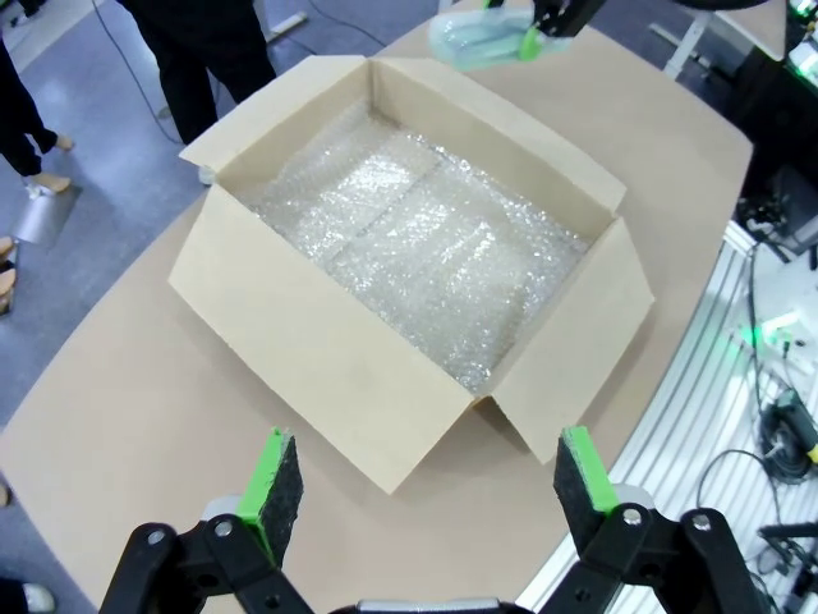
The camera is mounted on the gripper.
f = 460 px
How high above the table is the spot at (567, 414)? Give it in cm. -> It's 5.2 centimetres up.
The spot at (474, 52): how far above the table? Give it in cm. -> It's 22.3 centimetres up.
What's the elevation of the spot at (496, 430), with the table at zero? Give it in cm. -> It's 0.0 centimetres up.
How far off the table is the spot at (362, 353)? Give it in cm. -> Its height is 8.4 centimetres.
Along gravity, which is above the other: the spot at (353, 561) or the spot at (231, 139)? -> It's the spot at (231, 139).
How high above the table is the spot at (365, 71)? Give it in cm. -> It's 8.2 centimetres up.
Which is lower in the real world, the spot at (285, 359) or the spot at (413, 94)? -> The spot at (285, 359) is lower.
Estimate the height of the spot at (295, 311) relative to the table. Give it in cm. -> It's 7.6 centimetres up.
